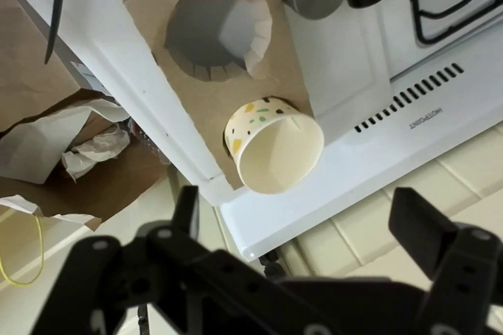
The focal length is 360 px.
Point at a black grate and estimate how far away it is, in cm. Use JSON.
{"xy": [406, 97], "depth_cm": 49.1}
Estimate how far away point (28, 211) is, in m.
0.518
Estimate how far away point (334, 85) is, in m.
0.435
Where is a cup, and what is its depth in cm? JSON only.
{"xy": [272, 134], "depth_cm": 33.7}
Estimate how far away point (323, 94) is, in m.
0.438
